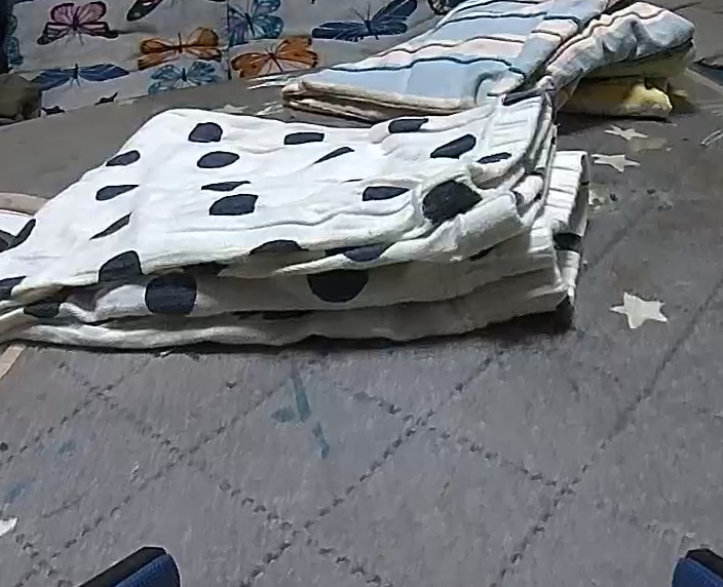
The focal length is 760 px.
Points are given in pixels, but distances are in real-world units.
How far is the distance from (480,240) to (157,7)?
1.822 metres

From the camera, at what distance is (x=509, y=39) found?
450 millimetres

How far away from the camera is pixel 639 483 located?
0.647 feet

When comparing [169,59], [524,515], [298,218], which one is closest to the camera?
[524,515]

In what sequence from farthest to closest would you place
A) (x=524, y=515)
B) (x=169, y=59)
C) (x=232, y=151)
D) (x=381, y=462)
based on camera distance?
(x=169, y=59)
(x=232, y=151)
(x=381, y=462)
(x=524, y=515)

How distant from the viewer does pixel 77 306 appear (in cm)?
28.2

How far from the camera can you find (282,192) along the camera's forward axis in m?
0.286

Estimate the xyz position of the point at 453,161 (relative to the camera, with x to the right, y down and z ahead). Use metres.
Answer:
(0.037, -0.055, 0.309)

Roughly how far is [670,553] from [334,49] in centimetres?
180.6

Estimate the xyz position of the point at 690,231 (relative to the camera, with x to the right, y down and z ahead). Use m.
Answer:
(0.150, -0.031, 0.327)

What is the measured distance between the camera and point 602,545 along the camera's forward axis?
180 millimetres

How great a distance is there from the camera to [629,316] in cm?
27.0

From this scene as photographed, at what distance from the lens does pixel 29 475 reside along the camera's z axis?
223mm

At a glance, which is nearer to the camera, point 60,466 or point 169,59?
point 60,466

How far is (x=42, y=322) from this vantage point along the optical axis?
11.35 inches

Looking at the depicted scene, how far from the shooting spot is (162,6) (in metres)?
1.819

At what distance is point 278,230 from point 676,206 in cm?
20.4

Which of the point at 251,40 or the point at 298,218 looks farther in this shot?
the point at 251,40

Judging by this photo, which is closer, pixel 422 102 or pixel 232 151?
pixel 232 151

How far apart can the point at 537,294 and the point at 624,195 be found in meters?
0.138

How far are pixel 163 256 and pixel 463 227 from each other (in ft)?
0.345

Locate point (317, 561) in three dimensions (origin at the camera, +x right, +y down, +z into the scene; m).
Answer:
(-0.012, 0.068, 0.185)

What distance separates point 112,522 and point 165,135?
26.5cm
